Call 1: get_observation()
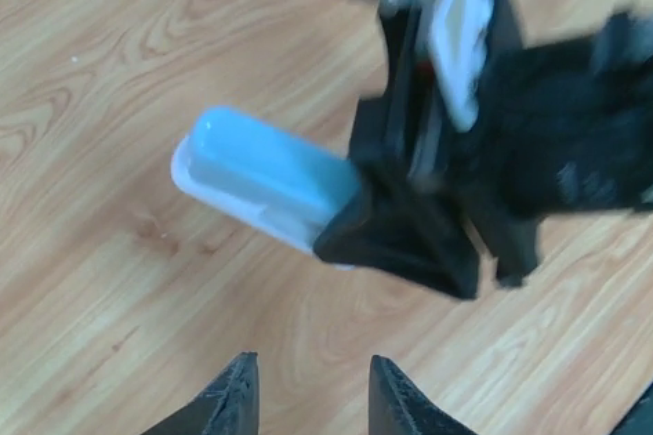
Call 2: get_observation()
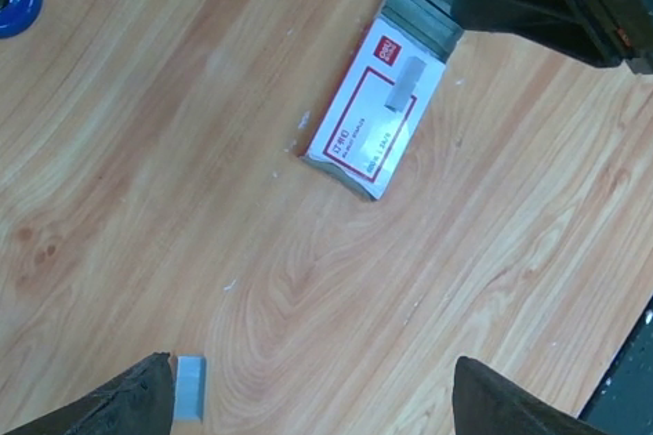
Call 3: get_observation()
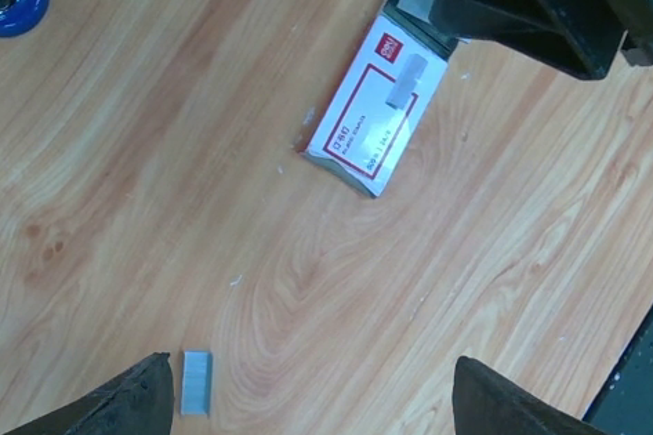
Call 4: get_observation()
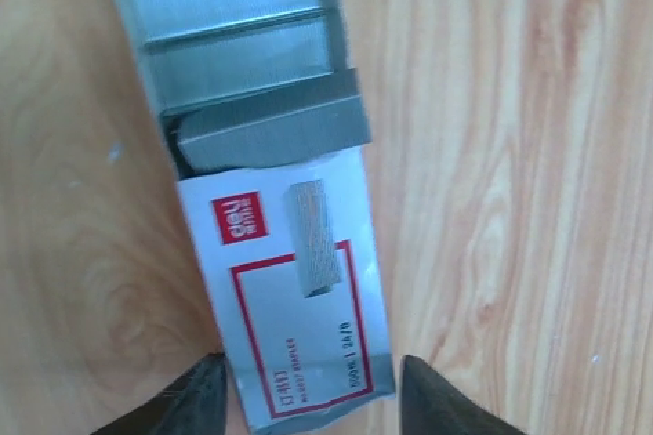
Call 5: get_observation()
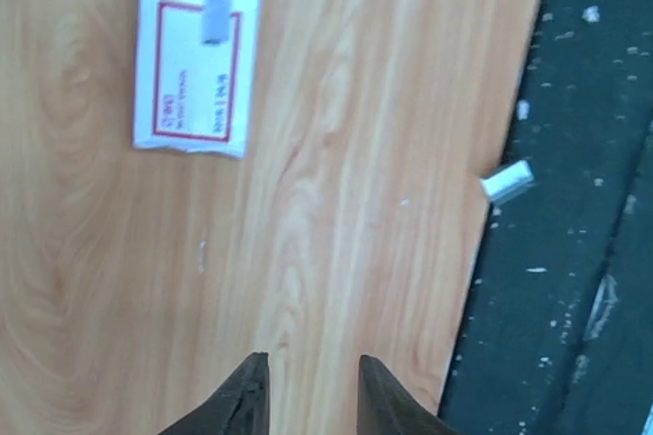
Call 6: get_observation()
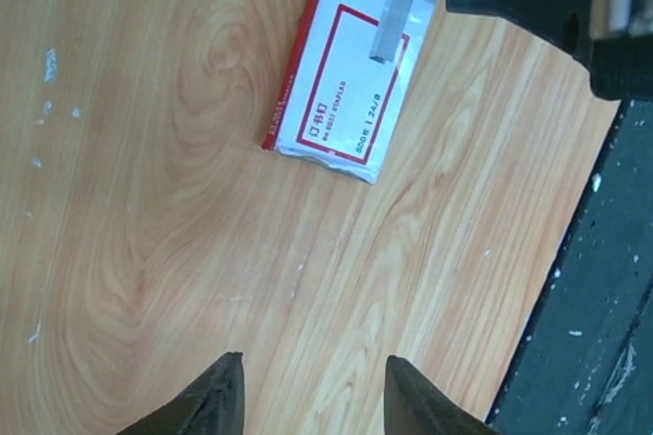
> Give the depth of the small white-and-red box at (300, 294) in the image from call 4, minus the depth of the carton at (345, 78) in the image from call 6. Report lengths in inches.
-2.1 in
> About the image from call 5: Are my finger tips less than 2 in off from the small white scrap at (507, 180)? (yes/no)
No
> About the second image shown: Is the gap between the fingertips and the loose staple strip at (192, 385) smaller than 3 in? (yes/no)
No
